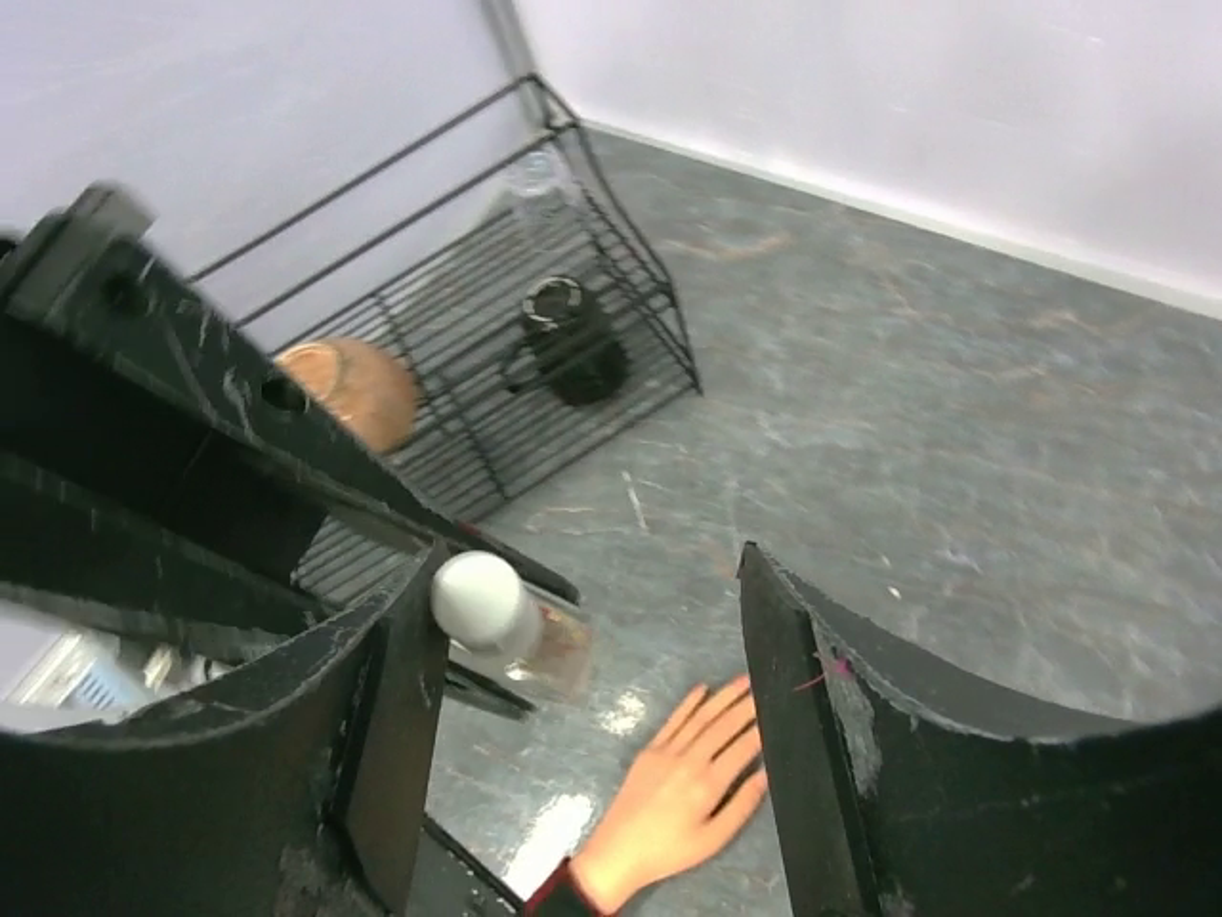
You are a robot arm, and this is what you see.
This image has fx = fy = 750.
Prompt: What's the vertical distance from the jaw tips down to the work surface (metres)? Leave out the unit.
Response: 0.48

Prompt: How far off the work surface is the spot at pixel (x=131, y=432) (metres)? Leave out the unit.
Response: 0.51

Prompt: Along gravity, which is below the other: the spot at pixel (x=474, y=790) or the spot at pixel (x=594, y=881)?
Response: spot at pixel (x=474, y=790)

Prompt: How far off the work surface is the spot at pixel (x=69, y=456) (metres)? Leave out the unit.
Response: 0.51

